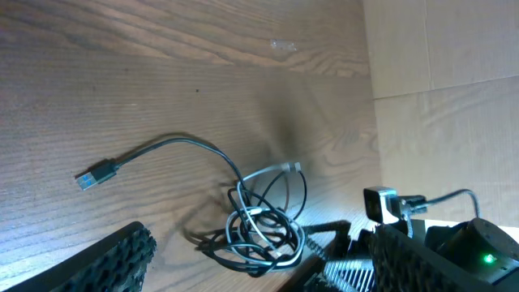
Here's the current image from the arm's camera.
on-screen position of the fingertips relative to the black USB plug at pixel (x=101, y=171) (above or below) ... below
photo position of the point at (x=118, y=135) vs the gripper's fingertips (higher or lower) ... higher
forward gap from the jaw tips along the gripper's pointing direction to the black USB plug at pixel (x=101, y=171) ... 138 millimeters
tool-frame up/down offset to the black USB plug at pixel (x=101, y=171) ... 57 millimeters down
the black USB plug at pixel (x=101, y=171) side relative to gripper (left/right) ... left
